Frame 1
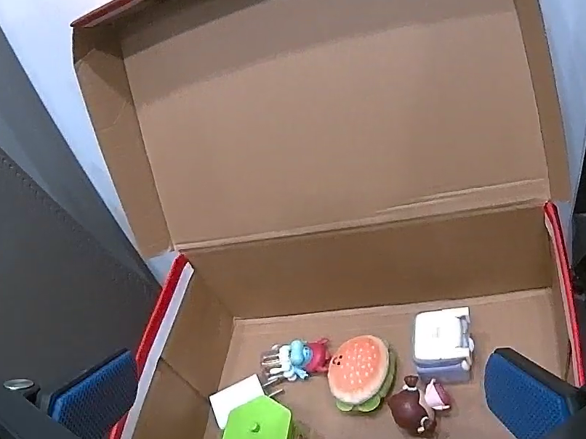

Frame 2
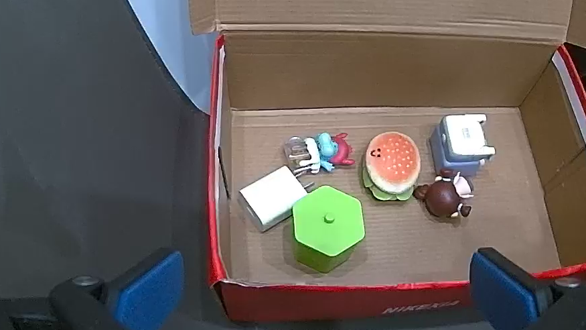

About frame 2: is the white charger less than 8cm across Yep.
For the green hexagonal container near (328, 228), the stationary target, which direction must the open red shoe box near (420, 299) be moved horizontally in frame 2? Left.
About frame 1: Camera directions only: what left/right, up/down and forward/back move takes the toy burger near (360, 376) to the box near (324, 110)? 2.7cm left, then 19.0cm up, then 2.0cm back.
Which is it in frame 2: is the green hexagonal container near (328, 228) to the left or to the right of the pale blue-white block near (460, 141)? Left.
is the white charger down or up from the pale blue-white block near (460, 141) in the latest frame Down.
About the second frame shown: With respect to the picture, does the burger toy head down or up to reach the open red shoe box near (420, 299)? Down.
